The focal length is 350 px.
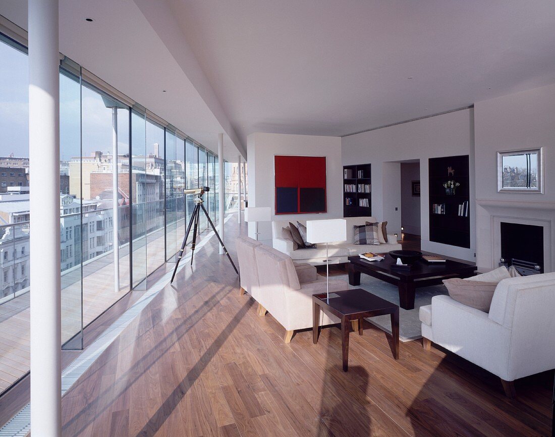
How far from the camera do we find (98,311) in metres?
4.18

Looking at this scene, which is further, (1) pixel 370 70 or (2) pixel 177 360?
(1) pixel 370 70

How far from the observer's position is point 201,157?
1038cm

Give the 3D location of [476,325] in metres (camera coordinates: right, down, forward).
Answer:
(1.46, 0.78, 2.59)

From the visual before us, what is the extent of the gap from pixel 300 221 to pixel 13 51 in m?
5.03

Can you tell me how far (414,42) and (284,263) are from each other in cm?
282

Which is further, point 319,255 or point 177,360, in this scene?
point 319,255

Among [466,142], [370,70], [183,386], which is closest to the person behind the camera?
[183,386]

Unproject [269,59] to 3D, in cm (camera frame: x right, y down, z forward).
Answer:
(-10, -195, 433)

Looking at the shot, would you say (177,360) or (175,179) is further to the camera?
(175,179)

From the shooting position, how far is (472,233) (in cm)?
711

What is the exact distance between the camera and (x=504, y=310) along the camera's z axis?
2383mm

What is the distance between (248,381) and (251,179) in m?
6.98

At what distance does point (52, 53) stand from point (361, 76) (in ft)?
13.9

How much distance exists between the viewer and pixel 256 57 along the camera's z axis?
14.1 feet

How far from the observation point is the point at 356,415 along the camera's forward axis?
7.36 ft

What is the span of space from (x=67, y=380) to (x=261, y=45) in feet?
12.0

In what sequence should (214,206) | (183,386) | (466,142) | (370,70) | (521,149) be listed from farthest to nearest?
(214,206) → (466,142) → (521,149) → (370,70) → (183,386)

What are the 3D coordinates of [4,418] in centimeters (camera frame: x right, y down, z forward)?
(-172, 126, 223)

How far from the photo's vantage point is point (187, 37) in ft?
12.2

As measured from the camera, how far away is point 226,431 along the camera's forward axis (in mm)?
2104

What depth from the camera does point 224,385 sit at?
103 inches

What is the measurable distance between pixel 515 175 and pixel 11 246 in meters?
6.97
